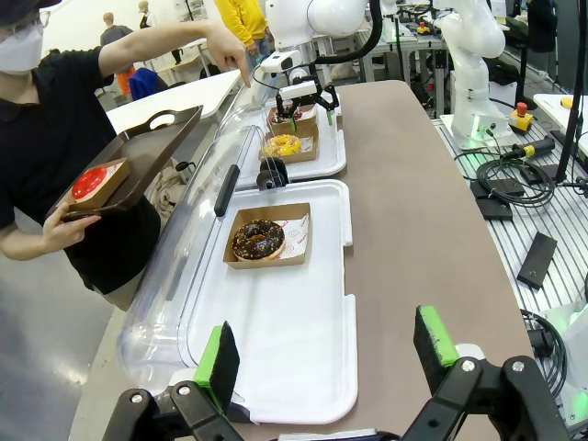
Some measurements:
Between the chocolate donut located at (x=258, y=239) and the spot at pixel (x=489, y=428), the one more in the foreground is the spot at pixel (x=489, y=428).
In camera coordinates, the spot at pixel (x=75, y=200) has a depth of 51.2 centimetres.
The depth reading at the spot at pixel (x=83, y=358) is 149.5 centimetres.
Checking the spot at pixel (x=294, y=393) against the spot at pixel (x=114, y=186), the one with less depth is the spot at pixel (x=294, y=393).
